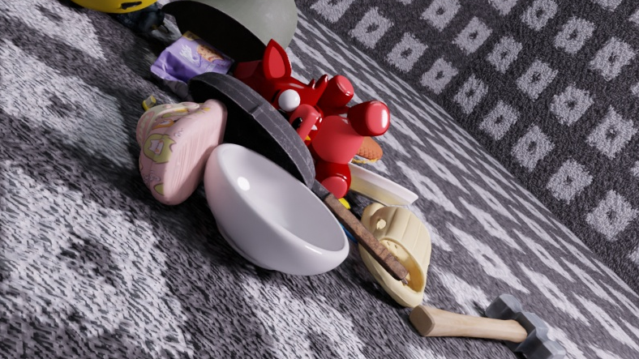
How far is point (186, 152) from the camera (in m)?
0.75
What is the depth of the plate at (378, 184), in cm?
116.5
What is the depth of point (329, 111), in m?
0.97
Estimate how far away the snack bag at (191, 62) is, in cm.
111.3
